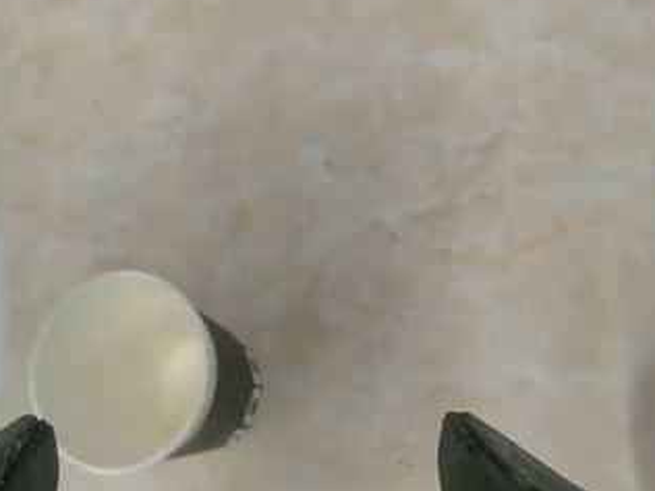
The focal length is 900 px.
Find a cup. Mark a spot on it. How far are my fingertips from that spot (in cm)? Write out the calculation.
Where the fingertips would meet: pixel (246, 428), depth: about 14.9 cm
Cup: pixel (144, 371), depth: about 42.7 cm
Forward = object depth - fingertip depth = 42.7 - 14.9 = 27.8 cm
Right of the fingertips: about -5.6 cm
Down from the fingertips: about 1.2 cm
Distance = sqrt(forward^2 + right^2 + down^2) = sqrt(27.8^2 + (-5.6)^2 + 1.2^2) = 28.4 cm
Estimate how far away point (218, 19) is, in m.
0.534
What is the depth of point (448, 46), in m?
0.483
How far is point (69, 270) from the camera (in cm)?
53.8
